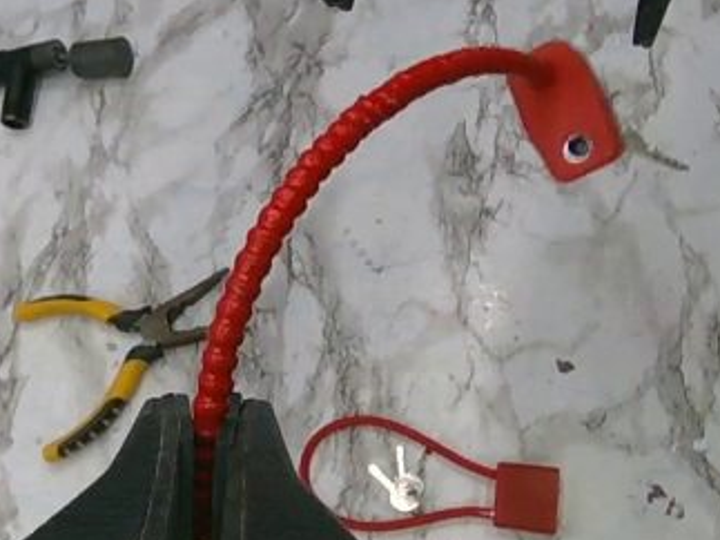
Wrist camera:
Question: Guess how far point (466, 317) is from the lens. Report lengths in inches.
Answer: 20.1 inches

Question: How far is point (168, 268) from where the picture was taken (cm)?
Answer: 56.4 centimetres

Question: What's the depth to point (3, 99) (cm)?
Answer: 63.3 centimetres

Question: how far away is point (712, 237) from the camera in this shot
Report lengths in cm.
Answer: 50.3 centimetres

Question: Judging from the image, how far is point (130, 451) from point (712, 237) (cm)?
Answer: 45.2 centimetres

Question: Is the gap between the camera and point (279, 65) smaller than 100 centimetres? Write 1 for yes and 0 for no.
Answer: 1

